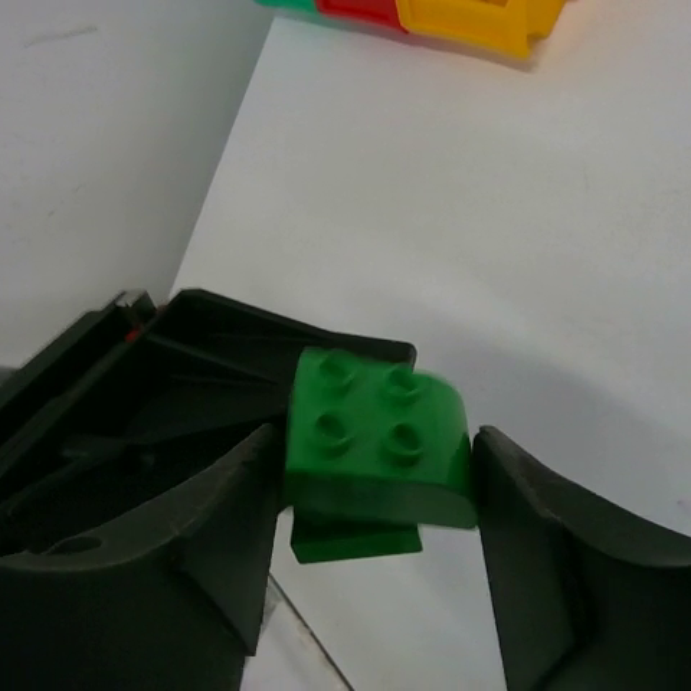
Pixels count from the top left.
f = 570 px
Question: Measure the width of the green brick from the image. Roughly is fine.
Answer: 4 cm

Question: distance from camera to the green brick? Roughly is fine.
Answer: 13 cm, roughly.

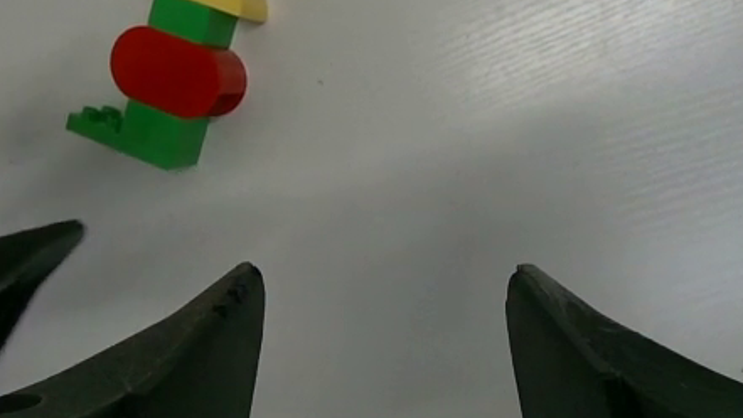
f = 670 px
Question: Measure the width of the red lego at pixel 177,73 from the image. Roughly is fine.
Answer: 4 cm

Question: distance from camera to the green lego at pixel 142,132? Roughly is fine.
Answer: 33 cm, roughly.

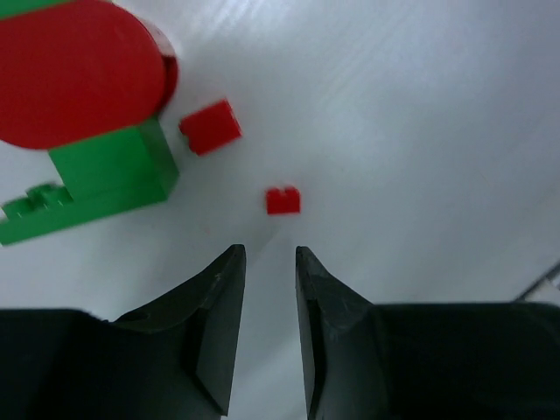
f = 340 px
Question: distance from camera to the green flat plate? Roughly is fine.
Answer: 12 cm, roughly.

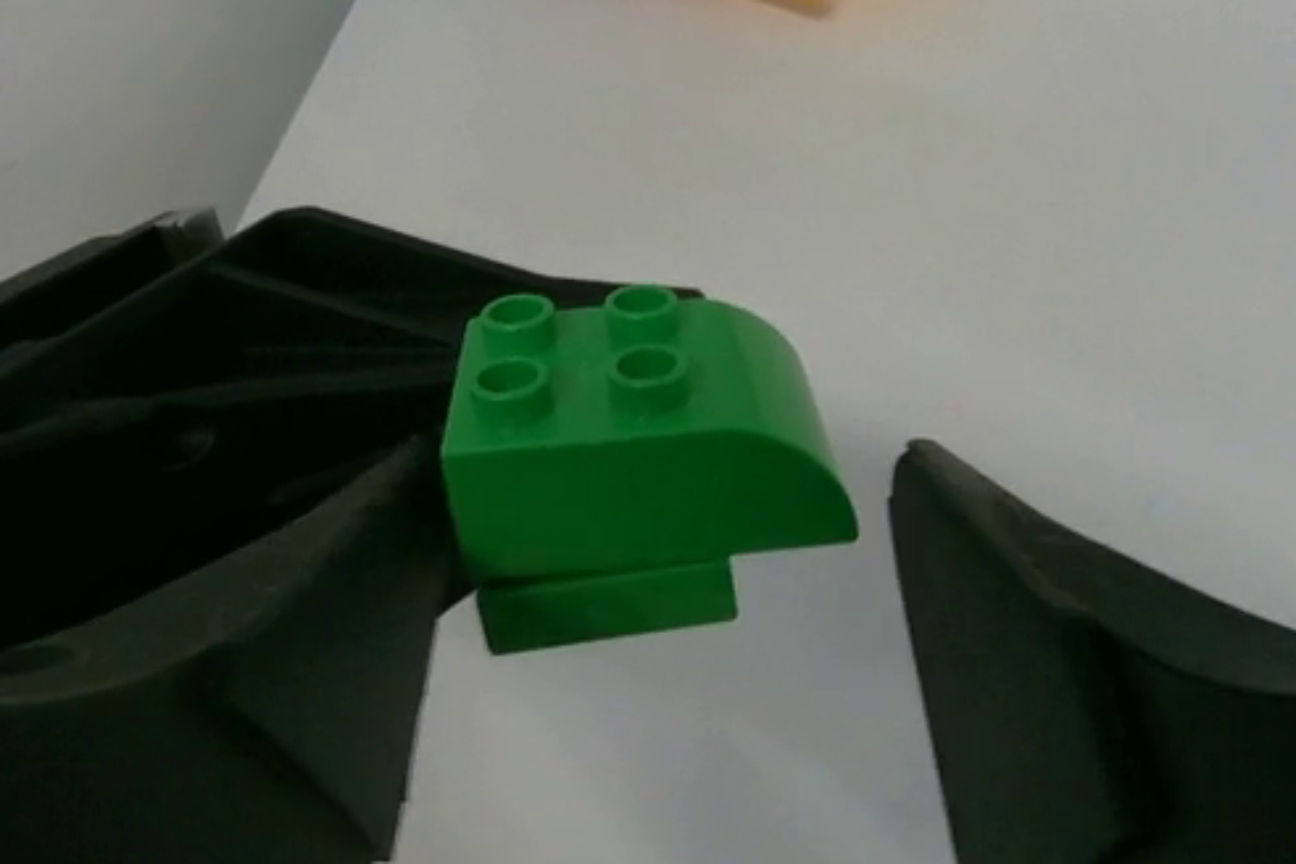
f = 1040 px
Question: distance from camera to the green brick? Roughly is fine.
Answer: 12 cm, roughly.

